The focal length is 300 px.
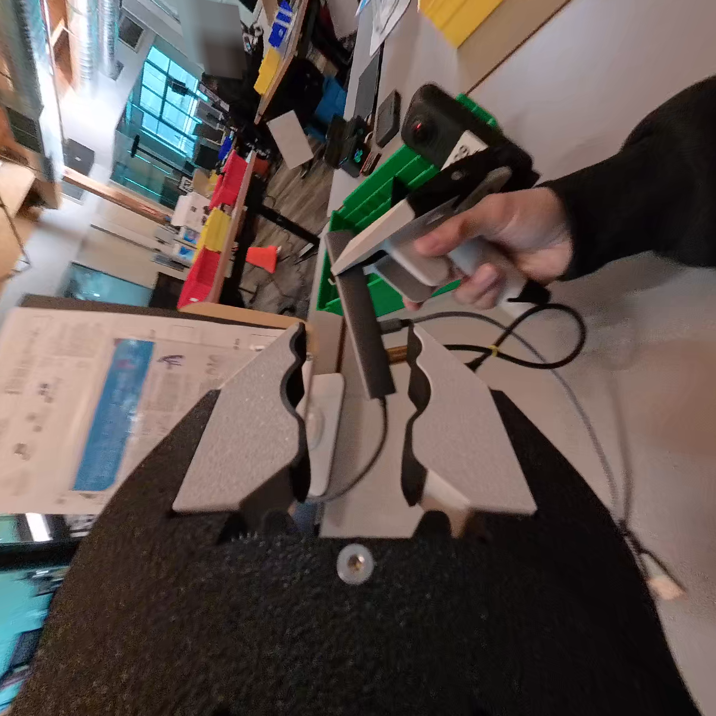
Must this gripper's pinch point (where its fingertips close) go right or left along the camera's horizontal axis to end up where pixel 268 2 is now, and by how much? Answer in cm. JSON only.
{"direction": "left", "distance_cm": 74.4}

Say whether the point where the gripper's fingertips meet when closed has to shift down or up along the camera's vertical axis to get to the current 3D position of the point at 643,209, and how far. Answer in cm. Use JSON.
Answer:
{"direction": "up", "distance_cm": 8.3}

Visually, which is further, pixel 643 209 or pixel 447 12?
pixel 447 12

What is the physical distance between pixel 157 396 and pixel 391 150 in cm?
68.6

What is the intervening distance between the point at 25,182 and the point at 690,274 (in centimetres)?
750.2

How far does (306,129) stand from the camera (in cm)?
304.9

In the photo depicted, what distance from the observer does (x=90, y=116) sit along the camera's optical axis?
499.7cm

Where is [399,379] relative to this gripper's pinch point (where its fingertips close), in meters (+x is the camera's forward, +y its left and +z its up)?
(0.311, -0.064, -0.048)

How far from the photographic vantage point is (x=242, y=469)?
2.73 inches

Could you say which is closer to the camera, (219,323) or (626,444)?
(626,444)

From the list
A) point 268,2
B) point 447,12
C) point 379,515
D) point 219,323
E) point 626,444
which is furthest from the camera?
point 268,2

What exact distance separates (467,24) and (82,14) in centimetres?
698.9

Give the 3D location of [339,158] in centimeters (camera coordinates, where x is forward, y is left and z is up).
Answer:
(76.8, 4.8, 50.9)

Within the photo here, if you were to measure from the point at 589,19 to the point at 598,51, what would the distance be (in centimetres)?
6.3

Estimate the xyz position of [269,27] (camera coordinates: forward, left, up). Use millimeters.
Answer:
(2725, 800, 3002)

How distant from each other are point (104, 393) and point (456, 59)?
84.6 centimetres

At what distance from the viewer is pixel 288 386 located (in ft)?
0.318

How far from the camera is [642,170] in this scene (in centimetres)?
19.4

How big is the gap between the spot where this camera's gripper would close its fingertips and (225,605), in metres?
0.121

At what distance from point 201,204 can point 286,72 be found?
63.41 inches

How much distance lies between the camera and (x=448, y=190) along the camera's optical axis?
0.644 feet

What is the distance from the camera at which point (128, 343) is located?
0.456 meters

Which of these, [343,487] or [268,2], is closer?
[343,487]

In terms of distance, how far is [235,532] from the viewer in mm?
61

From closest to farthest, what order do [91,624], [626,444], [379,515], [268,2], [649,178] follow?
1. [91,624]
2. [649,178]
3. [626,444]
4. [379,515]
5. [268,2]

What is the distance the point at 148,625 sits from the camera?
4.3cm

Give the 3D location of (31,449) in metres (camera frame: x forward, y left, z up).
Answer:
(0.397, 0.432, -0.122)
